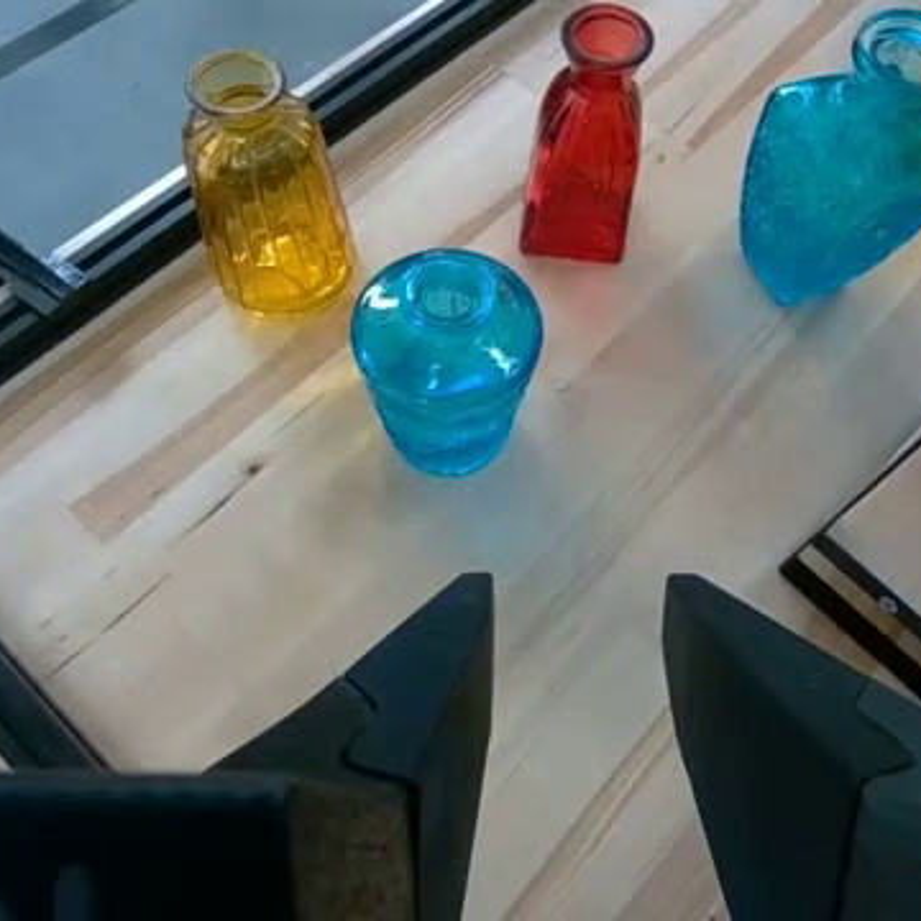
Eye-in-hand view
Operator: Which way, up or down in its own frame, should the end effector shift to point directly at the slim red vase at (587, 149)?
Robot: up
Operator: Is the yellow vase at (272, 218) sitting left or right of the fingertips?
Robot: left
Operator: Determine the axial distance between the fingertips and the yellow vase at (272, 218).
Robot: 255 millimeters
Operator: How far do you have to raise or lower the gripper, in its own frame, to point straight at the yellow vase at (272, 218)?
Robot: 36 millimeters up
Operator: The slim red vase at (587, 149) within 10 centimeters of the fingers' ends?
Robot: no
